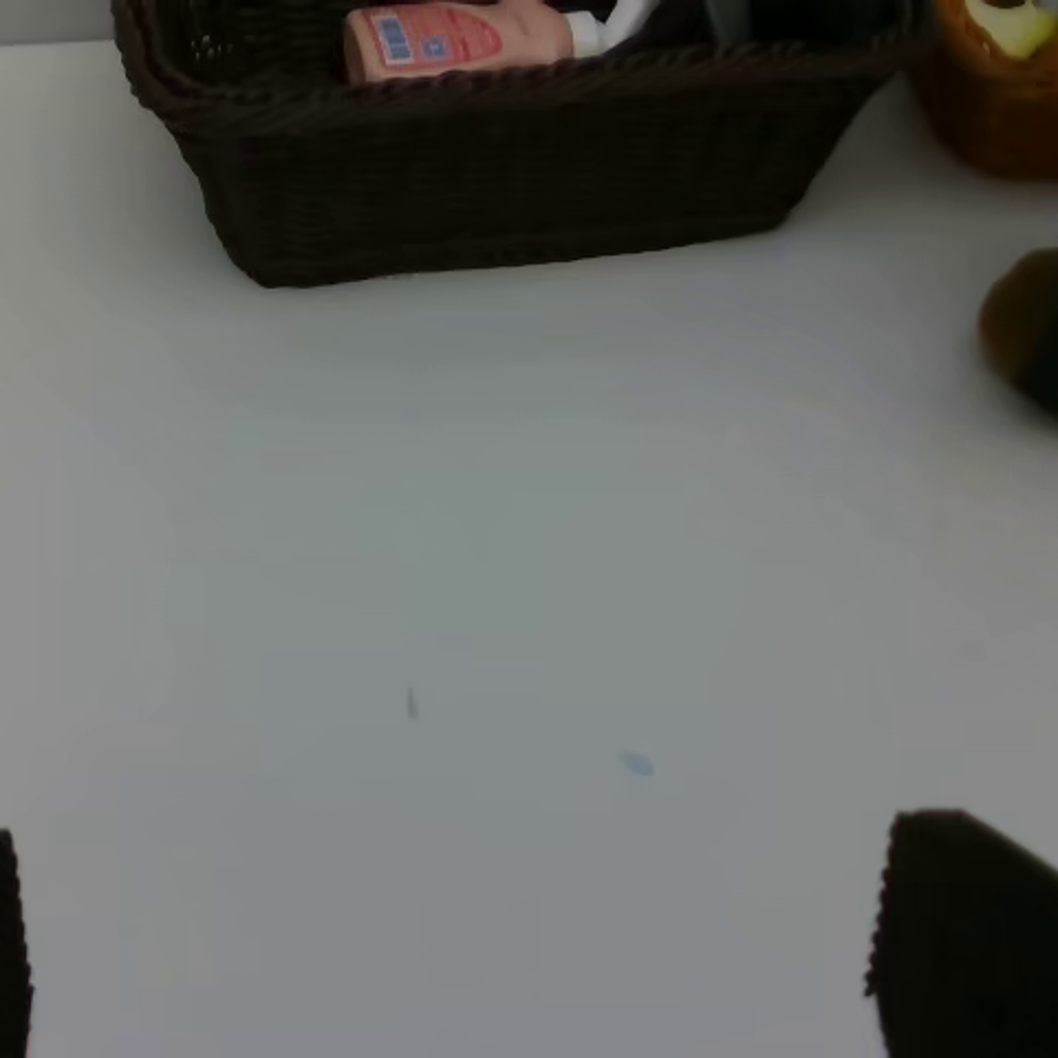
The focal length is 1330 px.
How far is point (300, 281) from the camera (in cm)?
54.2
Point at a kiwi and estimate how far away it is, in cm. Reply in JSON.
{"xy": [1023, 329], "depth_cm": 50.6}
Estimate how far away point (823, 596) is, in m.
0.460
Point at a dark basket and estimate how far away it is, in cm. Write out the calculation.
Position in the image: (512, 186)
Endpoints: (179, 143), (836, 143)
Size in pixels = 836 - 179 = 657 px
Physical size ≈ 25.3 cm
Distance from the camera = focal length · physical size / size in pixels = 1330 · 25.3 / 657 = 51.2 cm
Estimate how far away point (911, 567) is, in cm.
46.9
